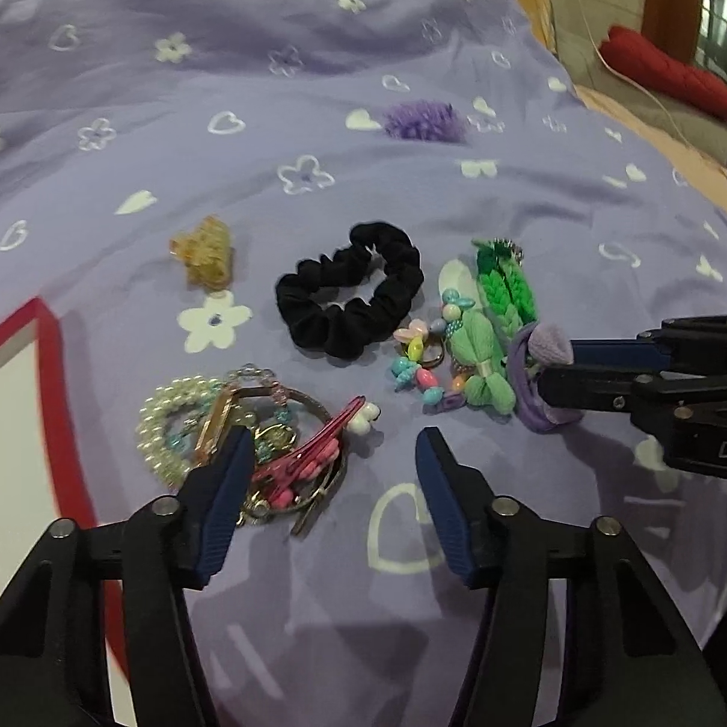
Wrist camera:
(1) If you cropped rows off the bottom of the photo one at a time, which of the purple pompom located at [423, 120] or the black scrunchie would disappear first?
[A] the purple pompom
[B] the black scrunchie
Solution: B
(2) If the rule is 'grab the purple pompom unless it is farther from the camera than the black scrunchie', should the purple pompom be grabbed?
[A] yes
[B] no
Solution: B
(3) Viewing this photo on a small screen that starts at the top and scrolls down, which of the purple pompom or the black scrunchie comes into view first?
[A] the purple pompom
[B] the black scrunchie
Solution: A
(4) If a depth image from this camera shows near things brighter, would the purple pompom appear brighter than the black scrunchie?
[A] yes
[B] no
Solution: B
